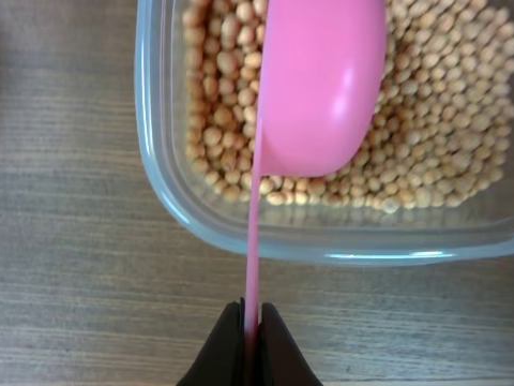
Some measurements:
Prompt: The gripper should point straight at the scoop at pixel (324, 43). How far must it move in each in-plane direction? Give it in m. Positive means right and up.
Response: 0.022, 0.069

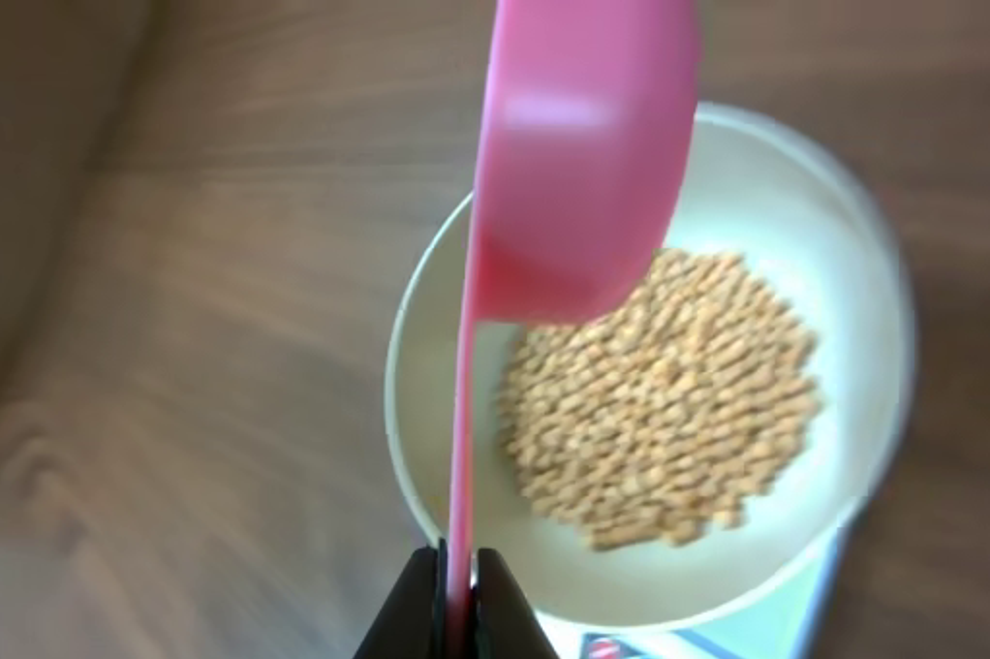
Prompt: The gripper should point straight at the pink scoop. How far must it move in each in-plane direction? Give it in m. Use signs: + is right and up.
Response: 0.022, 0.068

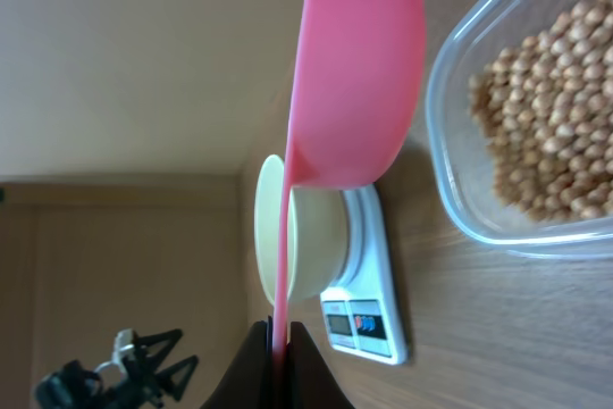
Prompt: The gripper should point straight at the pink scoop at pixel (360, 52). How far must it move in each in-plane direction? Give it in m. Positive means right and up.
Response: 0.023, 0.067

